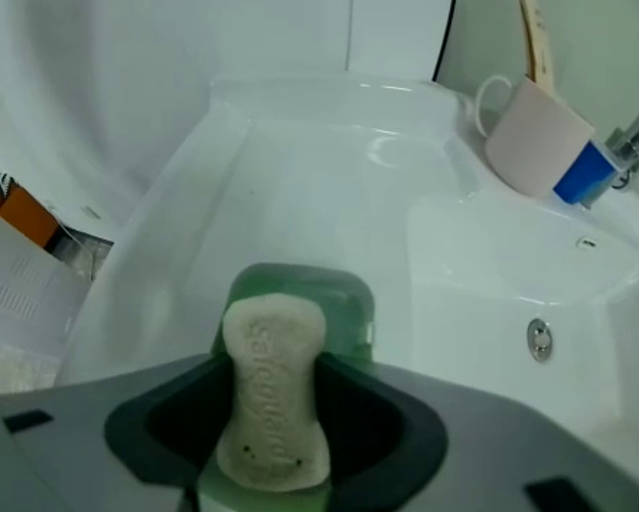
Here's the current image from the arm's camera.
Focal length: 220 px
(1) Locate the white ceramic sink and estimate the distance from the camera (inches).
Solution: (280,155), 7in
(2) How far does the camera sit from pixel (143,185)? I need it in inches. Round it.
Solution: 15in
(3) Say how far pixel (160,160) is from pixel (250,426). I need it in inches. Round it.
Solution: 18in
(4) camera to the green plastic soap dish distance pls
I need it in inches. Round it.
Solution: 4in
